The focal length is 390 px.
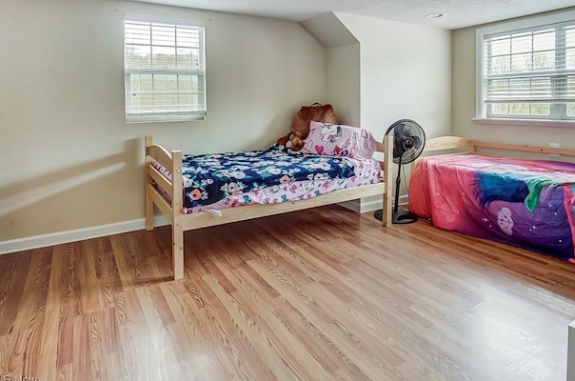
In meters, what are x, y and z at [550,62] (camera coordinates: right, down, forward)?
(2.63, -1.28, 3.86)

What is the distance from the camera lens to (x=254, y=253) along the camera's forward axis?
3116 mm

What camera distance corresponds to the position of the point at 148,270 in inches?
110

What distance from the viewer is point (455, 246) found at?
127 inches

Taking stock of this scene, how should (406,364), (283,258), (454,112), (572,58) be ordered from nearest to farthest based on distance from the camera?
(406,364), (283,258), (572,58), (454,112)

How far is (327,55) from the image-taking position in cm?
454

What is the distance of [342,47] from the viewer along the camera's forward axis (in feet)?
13.9

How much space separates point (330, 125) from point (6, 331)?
3137mm

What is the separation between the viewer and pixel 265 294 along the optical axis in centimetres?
242

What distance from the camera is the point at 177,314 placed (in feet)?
7.20

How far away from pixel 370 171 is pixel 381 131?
81 centimetres

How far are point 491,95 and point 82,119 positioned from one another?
4266 mm

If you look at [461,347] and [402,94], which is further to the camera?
[402,94]

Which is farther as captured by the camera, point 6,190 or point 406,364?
point 6,190

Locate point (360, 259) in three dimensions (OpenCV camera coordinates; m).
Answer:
(0.56, 0.53, 2.96)

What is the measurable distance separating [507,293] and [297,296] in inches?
51.3

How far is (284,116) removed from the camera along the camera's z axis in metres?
4.40

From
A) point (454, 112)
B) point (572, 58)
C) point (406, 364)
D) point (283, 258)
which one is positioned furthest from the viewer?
point (454, 112)

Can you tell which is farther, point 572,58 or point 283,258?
point 572,58

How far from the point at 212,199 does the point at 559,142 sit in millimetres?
3453

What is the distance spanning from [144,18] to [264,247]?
234 cm

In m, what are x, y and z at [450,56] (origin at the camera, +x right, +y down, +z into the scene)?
(1.99, -1.63, 4.70)

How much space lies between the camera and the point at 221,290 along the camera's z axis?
8.14 feet
